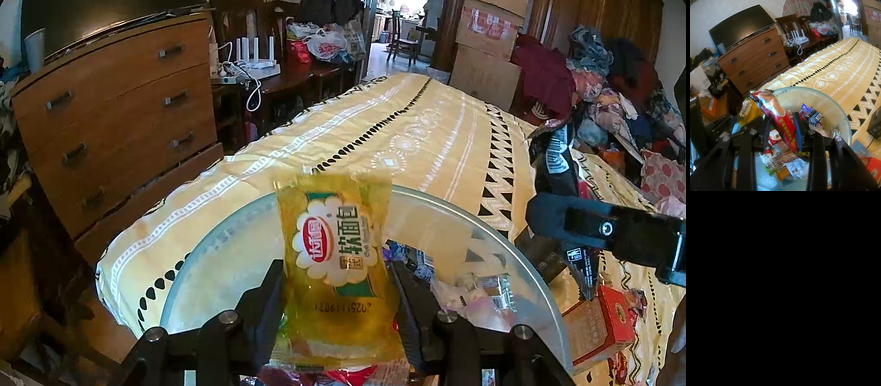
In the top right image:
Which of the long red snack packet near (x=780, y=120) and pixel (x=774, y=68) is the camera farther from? Pixel (x=774, y=68).
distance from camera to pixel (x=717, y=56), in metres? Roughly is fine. About 0.81 m.
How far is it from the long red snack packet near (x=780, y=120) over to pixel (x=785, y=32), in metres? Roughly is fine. Roughly 1.50 m.
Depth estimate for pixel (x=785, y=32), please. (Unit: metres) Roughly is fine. Somewhere near 1.19 m.
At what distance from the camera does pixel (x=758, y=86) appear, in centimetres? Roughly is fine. It's roughly 115 cm from the lens.
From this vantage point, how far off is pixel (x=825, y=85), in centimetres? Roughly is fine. It's roughly 43 cm from the lens.
